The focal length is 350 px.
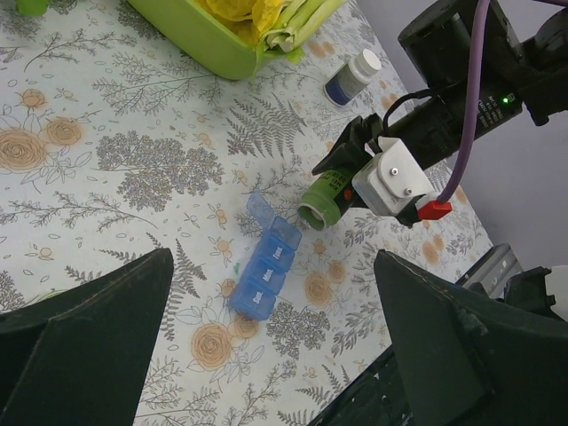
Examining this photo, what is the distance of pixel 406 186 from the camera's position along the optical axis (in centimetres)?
26.6

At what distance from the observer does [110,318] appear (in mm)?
96

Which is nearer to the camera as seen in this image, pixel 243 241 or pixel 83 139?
pixel 83 139

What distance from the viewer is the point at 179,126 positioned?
1.279 ft

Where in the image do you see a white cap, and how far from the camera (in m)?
(369, 61), 0.517 m

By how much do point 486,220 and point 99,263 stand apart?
2.483 feet

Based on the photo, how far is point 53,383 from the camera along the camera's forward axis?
7.2 cm

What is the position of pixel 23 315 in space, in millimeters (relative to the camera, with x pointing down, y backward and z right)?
(23, -78, -58)

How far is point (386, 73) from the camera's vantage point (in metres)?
0.73

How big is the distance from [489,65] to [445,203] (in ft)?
0.42

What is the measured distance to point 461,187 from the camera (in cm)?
73.3

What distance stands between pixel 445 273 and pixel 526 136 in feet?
1.09

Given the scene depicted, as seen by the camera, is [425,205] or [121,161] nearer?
[425,205]

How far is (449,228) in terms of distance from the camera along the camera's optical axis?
2.094 ft

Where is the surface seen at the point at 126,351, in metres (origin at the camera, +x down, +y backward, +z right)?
(0.042, -0.106, -0.046)

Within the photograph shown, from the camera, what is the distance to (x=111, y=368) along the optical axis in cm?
9.6

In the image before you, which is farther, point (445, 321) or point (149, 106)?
point (149, 106)

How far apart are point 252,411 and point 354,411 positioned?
0.13m
